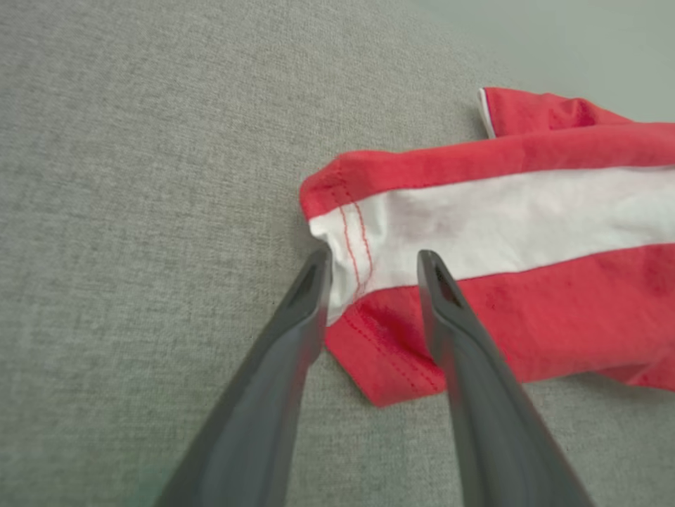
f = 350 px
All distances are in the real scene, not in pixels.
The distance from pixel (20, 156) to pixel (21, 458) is 8.2 cm.
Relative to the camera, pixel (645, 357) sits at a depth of 11.1 cm.
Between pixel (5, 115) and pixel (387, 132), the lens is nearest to pixel (5, 115).
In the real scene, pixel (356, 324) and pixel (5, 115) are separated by 12.8 cm, point to point.
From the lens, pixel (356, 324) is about 11.6 cm away.
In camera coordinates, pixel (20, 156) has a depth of 10.3 cm.
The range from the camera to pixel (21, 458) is 7.9 cm.
